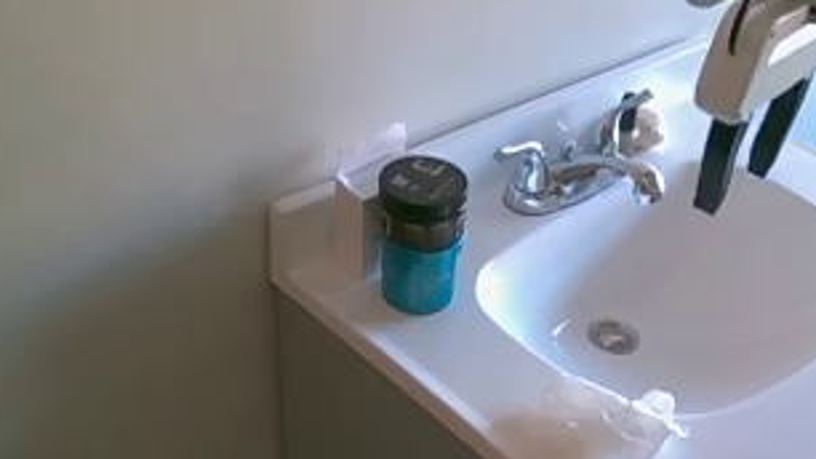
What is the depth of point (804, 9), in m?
0.696
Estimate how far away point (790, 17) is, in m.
0.683
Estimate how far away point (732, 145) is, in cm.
74.8
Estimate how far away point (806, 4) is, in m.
0.699
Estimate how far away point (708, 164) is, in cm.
77.2
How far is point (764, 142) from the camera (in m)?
0.843
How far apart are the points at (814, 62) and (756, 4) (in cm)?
13.3
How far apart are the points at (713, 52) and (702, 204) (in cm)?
14.4
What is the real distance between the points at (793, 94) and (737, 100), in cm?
14.6
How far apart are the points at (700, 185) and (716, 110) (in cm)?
9.9
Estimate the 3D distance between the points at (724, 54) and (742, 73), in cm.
1.7
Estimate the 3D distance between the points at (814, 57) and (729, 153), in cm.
10.0
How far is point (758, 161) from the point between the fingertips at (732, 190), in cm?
4.1
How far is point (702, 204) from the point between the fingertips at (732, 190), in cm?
4.9
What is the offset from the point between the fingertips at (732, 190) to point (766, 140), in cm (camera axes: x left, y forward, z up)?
-2.9, 0.6, 4.2
